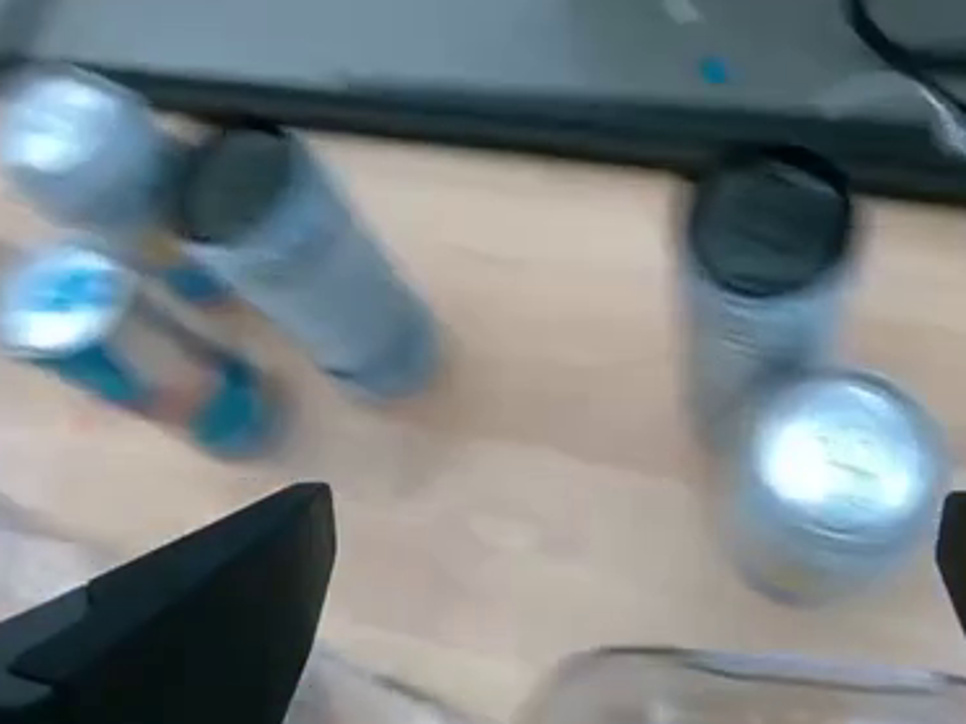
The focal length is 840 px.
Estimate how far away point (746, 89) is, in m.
1.485
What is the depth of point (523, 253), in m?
0.443
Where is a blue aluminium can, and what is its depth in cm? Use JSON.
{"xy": [81, 320], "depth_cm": 30.6}
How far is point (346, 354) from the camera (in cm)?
36.2
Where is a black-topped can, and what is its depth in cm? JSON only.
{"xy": [769, 219], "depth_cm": 24.9}
